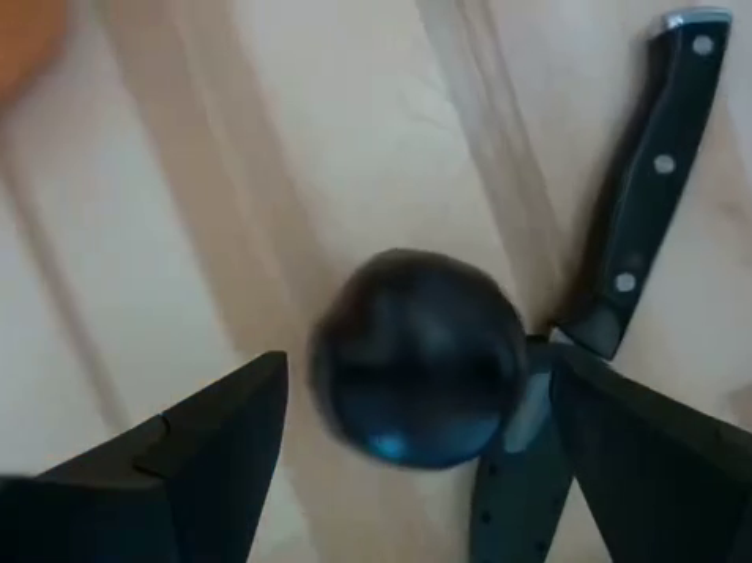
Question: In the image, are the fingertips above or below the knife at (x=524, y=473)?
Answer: Above.

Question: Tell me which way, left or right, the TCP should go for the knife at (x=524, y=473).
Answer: Right.

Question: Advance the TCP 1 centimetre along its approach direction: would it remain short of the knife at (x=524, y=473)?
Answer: Yep.

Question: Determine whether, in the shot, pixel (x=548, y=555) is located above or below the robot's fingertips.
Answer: Below.

